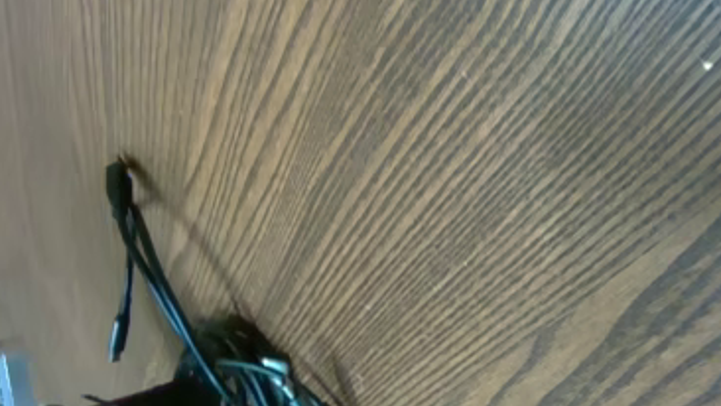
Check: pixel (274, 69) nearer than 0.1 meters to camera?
No

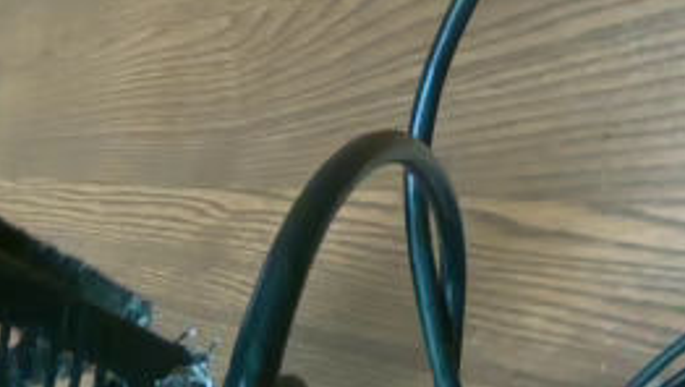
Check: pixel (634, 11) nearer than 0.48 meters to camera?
Yes

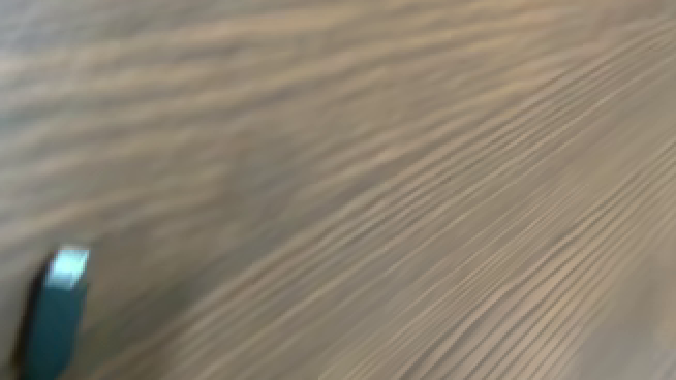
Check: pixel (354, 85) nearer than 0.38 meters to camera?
Yes

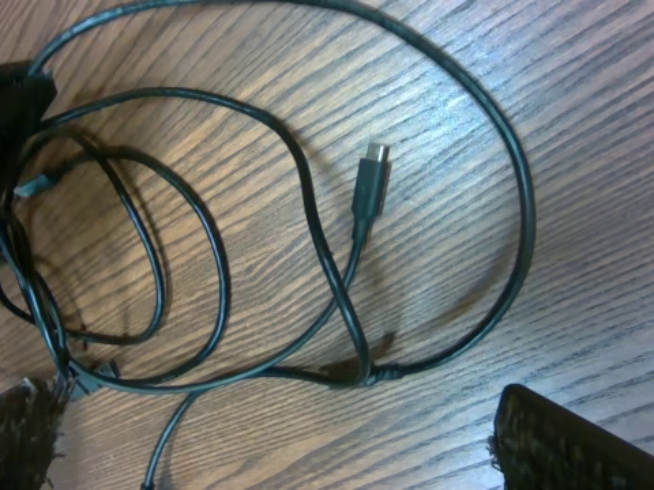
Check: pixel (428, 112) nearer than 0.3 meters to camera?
Yes

